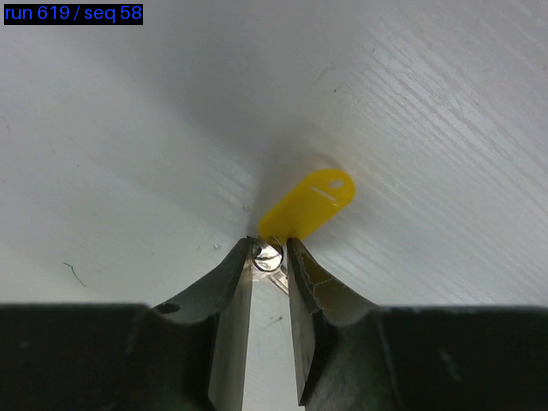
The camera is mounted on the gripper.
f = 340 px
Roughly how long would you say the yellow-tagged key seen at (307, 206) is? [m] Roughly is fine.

~0.05m

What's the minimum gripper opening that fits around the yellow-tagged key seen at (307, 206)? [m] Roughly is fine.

~0.02m

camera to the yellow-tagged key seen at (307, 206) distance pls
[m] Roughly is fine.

~0.14m

